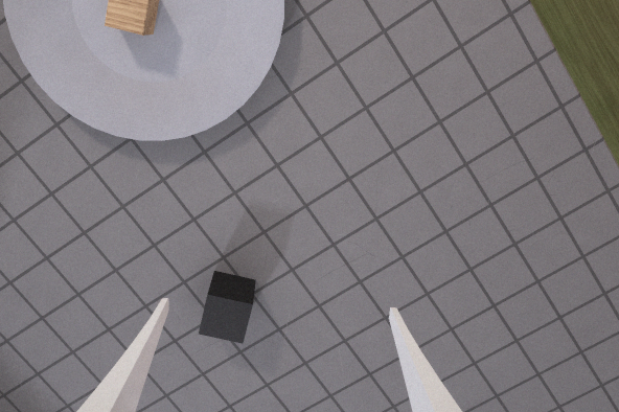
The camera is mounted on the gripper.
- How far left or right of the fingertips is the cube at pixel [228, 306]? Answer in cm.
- Left by 4.5 centimeters.
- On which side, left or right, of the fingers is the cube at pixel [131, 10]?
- Left.
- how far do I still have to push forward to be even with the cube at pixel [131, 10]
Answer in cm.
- 19.7 centimeters.
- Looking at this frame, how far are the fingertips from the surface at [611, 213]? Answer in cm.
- 36.3 centimeters.
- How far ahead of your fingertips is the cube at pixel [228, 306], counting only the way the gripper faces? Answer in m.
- 0.183 meters.
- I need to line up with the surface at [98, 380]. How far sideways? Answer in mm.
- Left by 176 millimeters.
